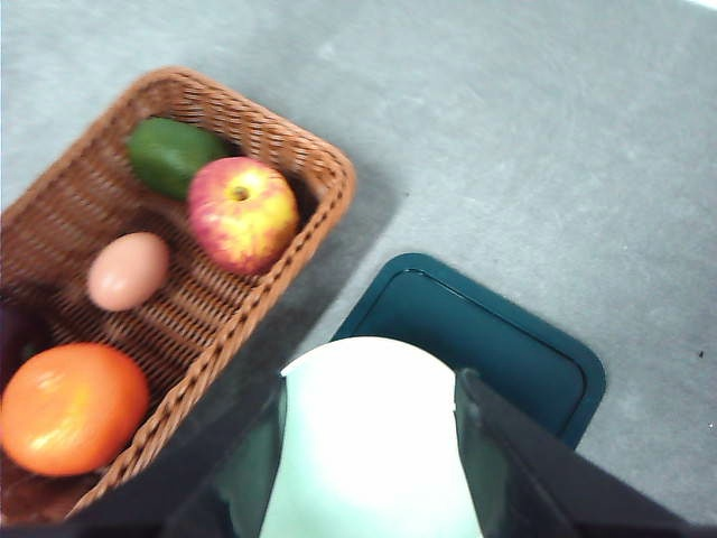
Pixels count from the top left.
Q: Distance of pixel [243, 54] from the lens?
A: 46.5 cm.
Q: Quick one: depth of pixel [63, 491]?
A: 29.7 cm, roughly.
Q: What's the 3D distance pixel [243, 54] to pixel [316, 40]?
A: Close to 6.8 cm.
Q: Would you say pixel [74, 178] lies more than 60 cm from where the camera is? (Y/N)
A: N
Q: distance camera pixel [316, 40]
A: 46.3 cm or so.
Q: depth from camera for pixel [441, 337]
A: I'd say 34.1 cm.
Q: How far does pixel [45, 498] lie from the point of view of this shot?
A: Roughly 28.8 cm.
